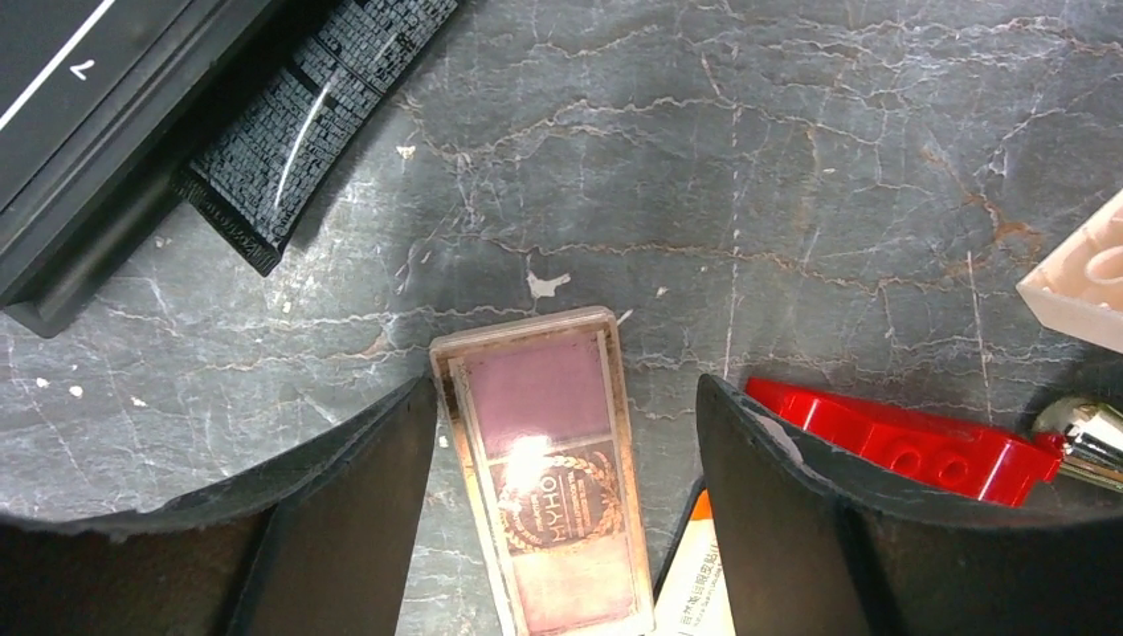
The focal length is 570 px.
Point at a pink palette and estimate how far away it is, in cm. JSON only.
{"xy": [550, 477], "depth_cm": 15.9}
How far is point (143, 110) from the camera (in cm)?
9.0
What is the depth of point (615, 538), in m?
0.168
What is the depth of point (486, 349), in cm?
14.5
